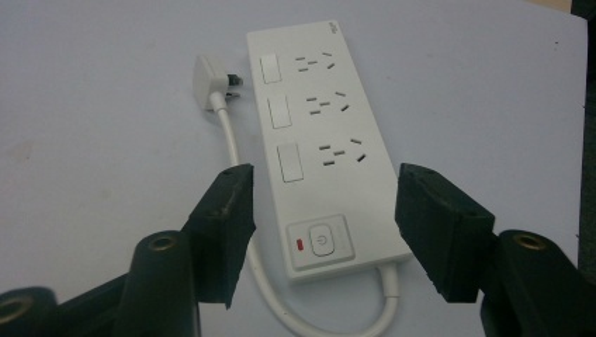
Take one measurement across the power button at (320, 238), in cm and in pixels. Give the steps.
True size ≈ 1.9 cm
Opposite edges: (318, 224), (324, 255)
Apparent size = √((324 - 318)² + (255 - 224)²) = 32 px
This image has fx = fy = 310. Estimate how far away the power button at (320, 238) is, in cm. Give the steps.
Distance from the camera = focal length · true size / apparent size = 310 · 1.9 / 32 = 18.4 cm
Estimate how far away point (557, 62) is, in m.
0.290
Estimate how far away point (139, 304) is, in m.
0.053
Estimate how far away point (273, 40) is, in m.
0.269
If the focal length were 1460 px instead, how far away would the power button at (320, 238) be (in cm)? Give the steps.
Distance from the camera = focal length · true size / apparent size = 1460 · 1.9 / 32 = 86.7 cm
